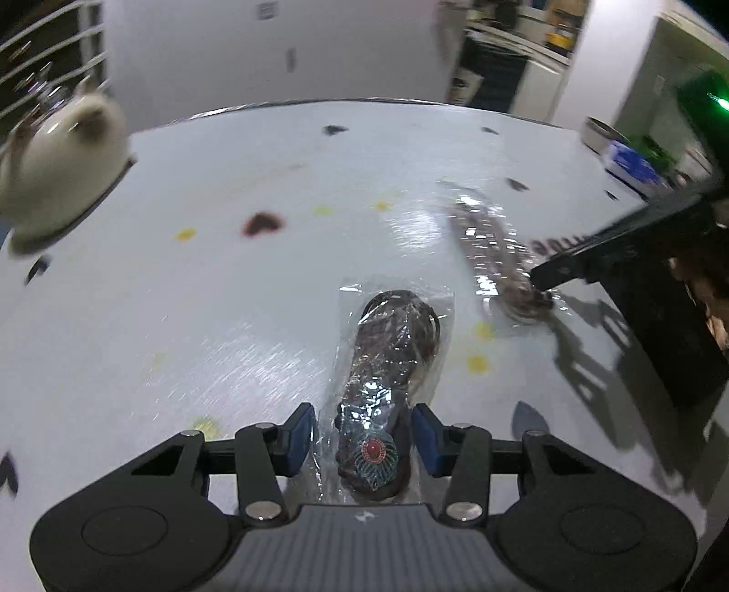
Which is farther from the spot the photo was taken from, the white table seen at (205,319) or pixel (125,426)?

white table seen at (205,319)

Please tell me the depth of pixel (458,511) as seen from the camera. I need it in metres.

0.061

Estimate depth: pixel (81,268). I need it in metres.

0.197

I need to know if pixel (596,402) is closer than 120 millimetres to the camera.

no

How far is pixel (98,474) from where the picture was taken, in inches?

5.0

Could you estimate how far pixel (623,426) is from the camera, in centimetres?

18.5

